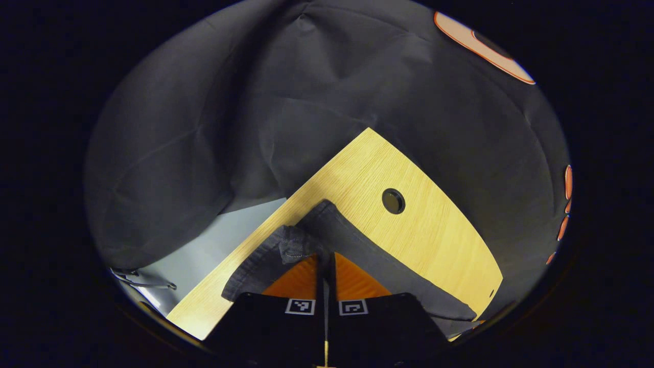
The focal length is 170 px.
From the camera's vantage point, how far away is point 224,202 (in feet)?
2.410

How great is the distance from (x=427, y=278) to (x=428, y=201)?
205 mm

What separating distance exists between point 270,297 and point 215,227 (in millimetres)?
1028

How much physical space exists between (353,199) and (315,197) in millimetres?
66

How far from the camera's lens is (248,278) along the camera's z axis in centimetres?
15.5

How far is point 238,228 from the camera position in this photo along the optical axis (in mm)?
869

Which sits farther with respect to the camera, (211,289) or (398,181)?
(398,181)

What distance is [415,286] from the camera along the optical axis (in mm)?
222

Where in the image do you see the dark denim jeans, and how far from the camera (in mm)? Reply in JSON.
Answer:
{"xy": [357, 245], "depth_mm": 235}

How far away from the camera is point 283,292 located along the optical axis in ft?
0.265

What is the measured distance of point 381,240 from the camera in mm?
254

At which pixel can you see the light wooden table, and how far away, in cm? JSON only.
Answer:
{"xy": [435, 230], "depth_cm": 30.5}

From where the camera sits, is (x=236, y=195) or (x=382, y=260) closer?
(x=382, y=260)

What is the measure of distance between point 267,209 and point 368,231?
0.845 meters

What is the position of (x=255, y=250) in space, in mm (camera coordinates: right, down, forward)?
(-90, 90, 180)

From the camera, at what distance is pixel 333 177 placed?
10.94 inches

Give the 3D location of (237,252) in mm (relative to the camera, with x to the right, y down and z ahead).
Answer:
(-115, 96, 174)

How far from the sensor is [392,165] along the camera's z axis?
346mm

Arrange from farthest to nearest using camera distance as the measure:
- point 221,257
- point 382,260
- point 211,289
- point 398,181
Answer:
point 221,257 > point 398,181 > point 382,260 > point 211,289
